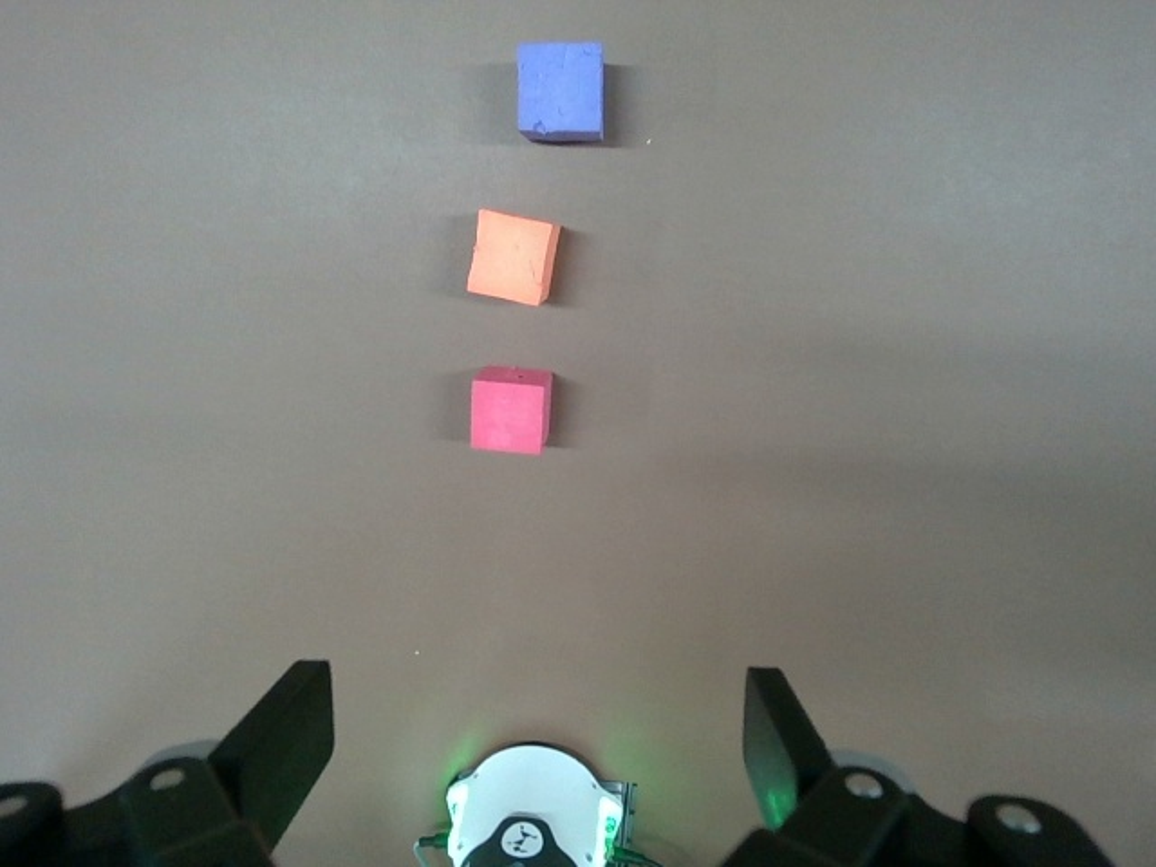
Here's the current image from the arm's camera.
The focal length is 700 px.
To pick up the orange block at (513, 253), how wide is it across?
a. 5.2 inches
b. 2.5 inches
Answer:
b
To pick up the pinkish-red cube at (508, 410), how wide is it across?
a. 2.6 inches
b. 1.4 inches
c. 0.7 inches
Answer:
a
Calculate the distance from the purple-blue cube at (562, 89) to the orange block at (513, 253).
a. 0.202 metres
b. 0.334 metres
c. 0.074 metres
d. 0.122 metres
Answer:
d
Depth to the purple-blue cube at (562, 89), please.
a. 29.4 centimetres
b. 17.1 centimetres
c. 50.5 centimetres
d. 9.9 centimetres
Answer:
c
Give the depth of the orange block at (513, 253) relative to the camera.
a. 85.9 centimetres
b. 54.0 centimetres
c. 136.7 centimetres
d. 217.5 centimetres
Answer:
b
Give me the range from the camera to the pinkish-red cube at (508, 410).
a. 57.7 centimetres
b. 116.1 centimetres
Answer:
a
